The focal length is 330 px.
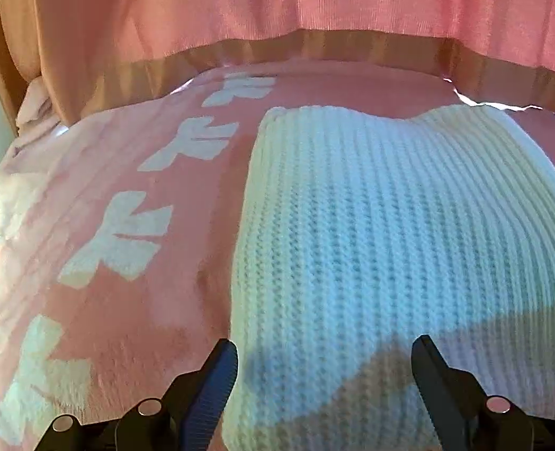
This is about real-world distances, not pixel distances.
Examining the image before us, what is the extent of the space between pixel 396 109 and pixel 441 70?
155mm

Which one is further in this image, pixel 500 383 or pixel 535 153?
pixel 535 153

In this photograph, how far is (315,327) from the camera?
0.123 meters

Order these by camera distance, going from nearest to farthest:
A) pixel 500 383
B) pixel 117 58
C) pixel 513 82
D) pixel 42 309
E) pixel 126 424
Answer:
pixel 126 424 < pixel 500 383 < pixel 42 309 < pixel 513 82 < pixel 117 58

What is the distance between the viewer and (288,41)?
1.431ft

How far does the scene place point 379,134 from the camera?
196 millimetres

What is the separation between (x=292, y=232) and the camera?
14.8 cm

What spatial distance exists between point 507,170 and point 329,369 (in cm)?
14.5

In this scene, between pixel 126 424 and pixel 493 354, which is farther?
pixel 493 354

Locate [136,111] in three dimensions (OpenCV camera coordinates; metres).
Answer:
(-0.217, -0.175, 0.446)

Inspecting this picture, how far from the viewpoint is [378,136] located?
19.4 cm

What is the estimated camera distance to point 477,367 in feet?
0.353

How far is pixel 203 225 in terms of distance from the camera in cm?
26.4

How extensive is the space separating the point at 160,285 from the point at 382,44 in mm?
436

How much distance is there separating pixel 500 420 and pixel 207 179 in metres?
0.295

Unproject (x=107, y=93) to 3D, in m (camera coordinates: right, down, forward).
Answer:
(-0.277, -0.214, 0.446)

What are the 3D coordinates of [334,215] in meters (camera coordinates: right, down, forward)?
(0.026, -0.005, 0.149)

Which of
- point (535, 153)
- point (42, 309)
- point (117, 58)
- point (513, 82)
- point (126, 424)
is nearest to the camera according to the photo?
point (126, 424)

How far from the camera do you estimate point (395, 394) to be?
0.352 feet

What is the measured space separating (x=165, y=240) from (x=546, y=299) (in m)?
0.259

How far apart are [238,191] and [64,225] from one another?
7.69 inches

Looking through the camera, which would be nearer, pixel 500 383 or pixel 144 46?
pixel 500 383

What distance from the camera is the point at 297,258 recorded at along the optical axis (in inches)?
5.49
